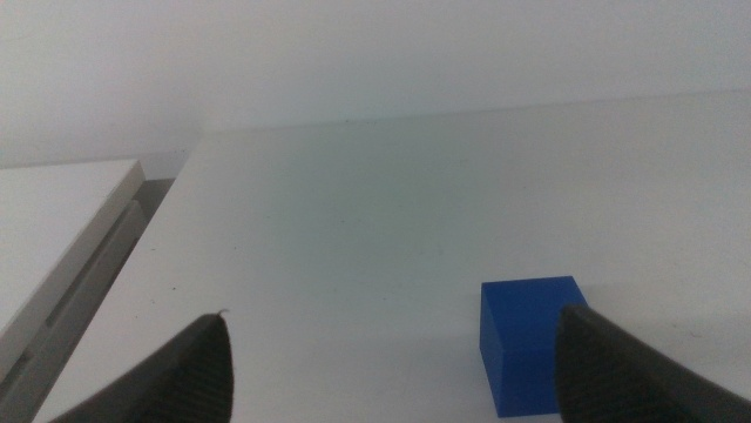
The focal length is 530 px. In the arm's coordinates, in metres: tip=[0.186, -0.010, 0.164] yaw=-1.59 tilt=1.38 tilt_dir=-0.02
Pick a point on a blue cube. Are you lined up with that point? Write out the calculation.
Blue cube: pixel (528, 342)
Where the gripper would land if lowered vertically: below the picture
Error right in the picture ≈ 0.064 m
Error up in the picture ≈ 0.095 m
Picture right, in the arm's axes = (cos(yaw), sin(yaw)) = (cos(-1.59), sin(-1.59)) = (-0.019, -1.000)
Picture up, in the arm's axes = (-sin(yaw), cos(yaw)) = (1.000, -0.019)
Move = error right × picture right + error up × picture up = 0.064 × (-0.019, -1.000) + 0.095 × (1.000, -0.019) = (0.094, -0.066) m
New position = tip + move = (0.186, -0.010) + (0.094, -0.066) = (0.280, -0.076) m
Distance to move = √(0.094² + (-0.066)²) = 0.115 m
Lined up (within 0.02 m)? 0.115 ≥ 0.02, so no
